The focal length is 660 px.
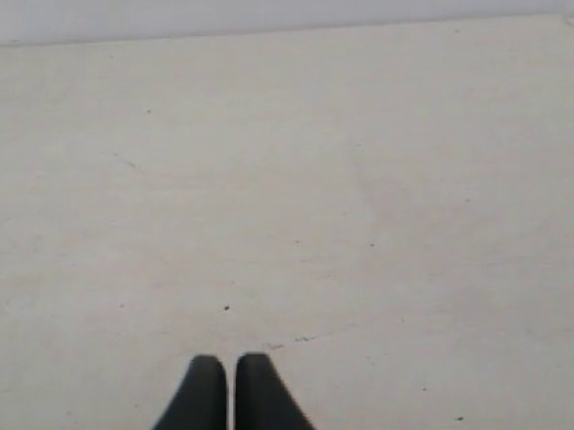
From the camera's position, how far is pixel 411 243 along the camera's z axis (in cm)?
41.7

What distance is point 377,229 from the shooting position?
42.8 centimetres

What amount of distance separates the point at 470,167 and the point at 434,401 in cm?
21.3

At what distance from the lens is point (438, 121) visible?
21.24 inches

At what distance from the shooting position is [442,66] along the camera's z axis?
2.041 ft

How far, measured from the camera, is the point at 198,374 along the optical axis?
11.0 cm

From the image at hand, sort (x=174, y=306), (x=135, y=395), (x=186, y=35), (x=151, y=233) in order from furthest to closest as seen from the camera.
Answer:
1. (x=186, y=35)
2. (x=151, y=233)
3. (x=174, y=306)
4. (x=135, y=395)

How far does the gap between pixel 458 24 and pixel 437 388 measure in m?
0.478

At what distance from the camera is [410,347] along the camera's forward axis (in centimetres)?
34.9

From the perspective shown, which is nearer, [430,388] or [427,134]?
[430,388]

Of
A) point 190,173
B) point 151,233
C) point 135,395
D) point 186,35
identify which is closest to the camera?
point 135,395

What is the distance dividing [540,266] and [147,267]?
23.2 centimetres

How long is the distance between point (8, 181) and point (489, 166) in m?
0.346

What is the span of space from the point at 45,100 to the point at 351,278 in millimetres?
337

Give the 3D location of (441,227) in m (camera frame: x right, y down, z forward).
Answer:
(0.097, 0.008, 0.430)

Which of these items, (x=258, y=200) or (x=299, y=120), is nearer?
(x=258, y=200)

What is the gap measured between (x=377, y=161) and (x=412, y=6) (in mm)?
266

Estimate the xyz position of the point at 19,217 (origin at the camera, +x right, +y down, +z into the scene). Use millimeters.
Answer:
(-180, 2, 437)

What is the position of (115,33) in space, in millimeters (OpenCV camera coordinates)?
(-173, -184, 663)

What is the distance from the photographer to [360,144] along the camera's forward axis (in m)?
0.511

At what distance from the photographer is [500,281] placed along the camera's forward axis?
1.281 feet

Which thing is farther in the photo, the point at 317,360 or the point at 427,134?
the point at 427,134

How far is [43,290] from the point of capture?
1.247ft
